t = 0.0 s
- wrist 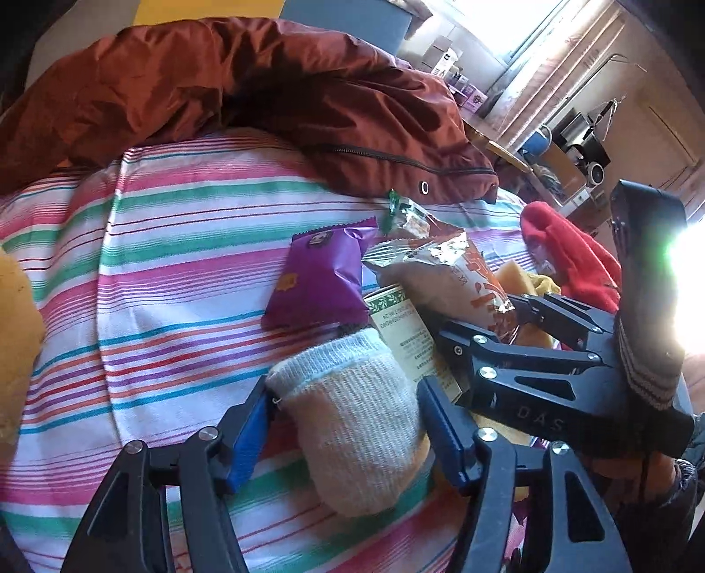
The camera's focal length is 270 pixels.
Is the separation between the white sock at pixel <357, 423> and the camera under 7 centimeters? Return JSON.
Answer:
{"result": false}
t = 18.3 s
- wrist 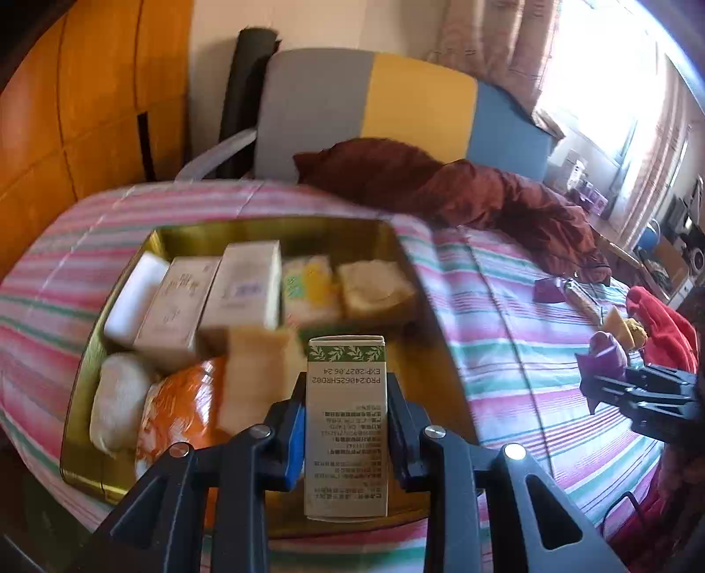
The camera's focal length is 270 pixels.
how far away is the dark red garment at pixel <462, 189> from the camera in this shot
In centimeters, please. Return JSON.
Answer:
{"result_cm": 34.5}
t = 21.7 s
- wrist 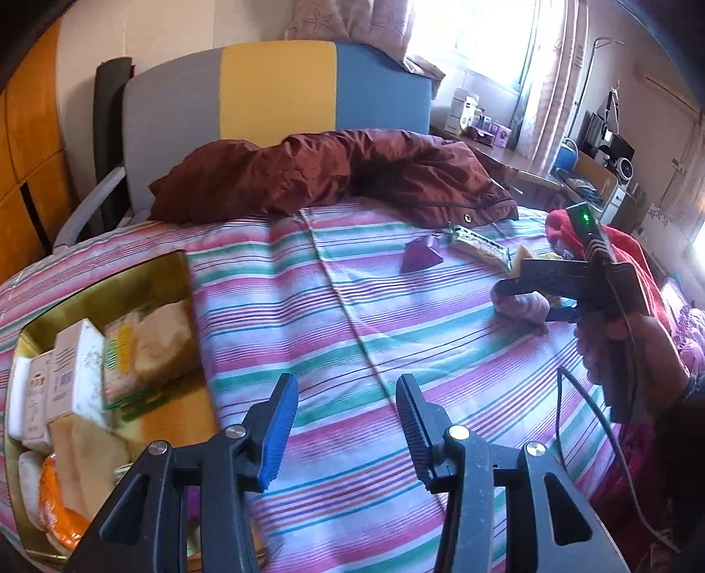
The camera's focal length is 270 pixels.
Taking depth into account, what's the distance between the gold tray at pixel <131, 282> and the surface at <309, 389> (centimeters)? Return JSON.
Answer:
{"result_cm": 21.6}
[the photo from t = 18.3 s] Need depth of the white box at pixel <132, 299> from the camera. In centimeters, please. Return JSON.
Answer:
{"result_cm": 18.1}
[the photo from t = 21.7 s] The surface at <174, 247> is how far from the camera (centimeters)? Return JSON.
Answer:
{"result_cm": 30.5}
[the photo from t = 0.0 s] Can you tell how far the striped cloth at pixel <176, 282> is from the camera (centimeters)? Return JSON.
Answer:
{"result_cm": 12.2}
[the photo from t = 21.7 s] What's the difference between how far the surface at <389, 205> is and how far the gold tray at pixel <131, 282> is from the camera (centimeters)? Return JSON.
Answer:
{"result_cm": 20.5}
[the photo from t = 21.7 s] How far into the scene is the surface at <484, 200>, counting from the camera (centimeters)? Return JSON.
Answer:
{"result_cm": 43.7}
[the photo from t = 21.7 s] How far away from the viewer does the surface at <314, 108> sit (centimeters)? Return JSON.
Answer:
{"result_cm": 70.1}
